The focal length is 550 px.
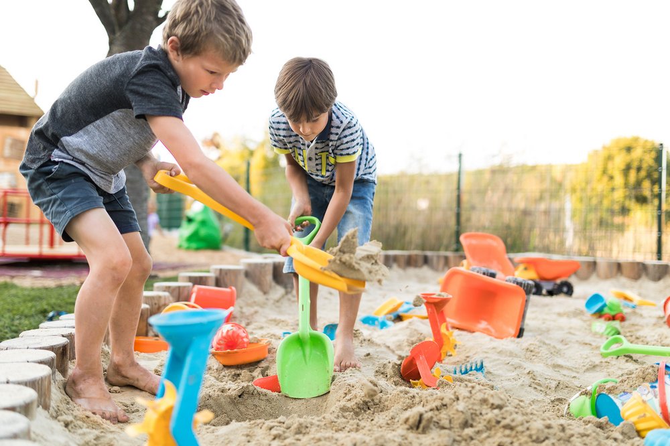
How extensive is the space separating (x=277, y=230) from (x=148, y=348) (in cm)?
141

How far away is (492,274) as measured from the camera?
329 centimetres

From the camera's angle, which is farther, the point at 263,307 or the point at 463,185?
the point at 463,185

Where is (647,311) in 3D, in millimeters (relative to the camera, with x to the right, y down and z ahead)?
(2062, 581, 3607)

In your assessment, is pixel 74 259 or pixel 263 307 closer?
pixel 263 307

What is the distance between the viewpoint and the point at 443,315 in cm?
241

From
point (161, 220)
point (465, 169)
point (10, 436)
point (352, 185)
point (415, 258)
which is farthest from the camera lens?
point (161, 220)

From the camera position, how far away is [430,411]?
1.33 meters

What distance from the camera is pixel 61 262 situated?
5965 millimetres

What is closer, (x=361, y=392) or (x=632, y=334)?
(x=361, y=392)

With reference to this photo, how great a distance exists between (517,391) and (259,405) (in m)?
0.91

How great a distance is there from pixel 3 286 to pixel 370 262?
3742 mm

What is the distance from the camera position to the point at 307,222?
236cm

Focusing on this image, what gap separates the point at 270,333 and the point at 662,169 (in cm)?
479

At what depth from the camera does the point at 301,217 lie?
2.15m

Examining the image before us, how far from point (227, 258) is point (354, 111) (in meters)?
4.92

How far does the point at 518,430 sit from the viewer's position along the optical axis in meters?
1.25

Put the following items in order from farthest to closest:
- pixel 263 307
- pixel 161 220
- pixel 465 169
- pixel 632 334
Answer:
pixel 161 220, pixel 465 169, pixel 263 307, pixel 632 334

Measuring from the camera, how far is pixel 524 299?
111 inches

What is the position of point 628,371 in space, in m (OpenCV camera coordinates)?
(1.14, 0.58, 2.12)

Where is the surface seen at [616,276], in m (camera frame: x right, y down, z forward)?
(2.63, 0.50, 5.11)

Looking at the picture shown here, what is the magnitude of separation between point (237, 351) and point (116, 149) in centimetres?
91

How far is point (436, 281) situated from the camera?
5.17 m
